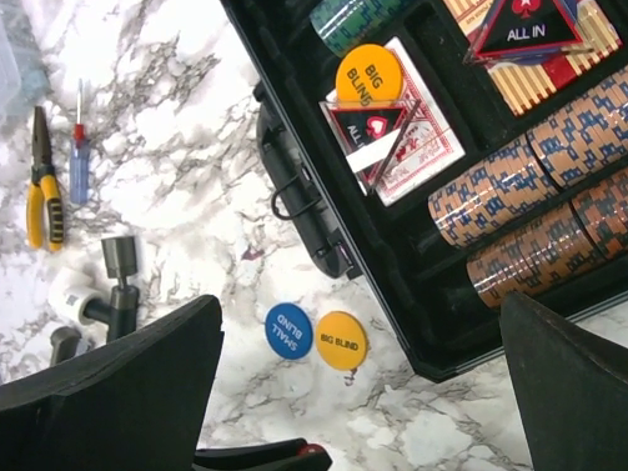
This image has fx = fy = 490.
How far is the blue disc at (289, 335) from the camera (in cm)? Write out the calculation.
True span ≈ 4.8 cm
Endpoints: (286, 302), (292, 358)
Span in the image = sqrt((292 - 286)^2 + (358 - 302)^2) = 56 px
Distance = focal length * true span / span in the image = 490 * 4.8 / 56 = 42.0 cm
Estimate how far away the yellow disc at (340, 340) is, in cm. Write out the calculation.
True span ≈ 4.7 cm
Endpoints: (340, 311), (340, 369)
Span in the image = 369 - 311 = 58 px
Distance = focal length * true span / span in the image = 490 * 4.7 / 58 = 39.7 cm
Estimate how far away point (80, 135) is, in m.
0.515
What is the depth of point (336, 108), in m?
0.328
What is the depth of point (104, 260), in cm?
53.2
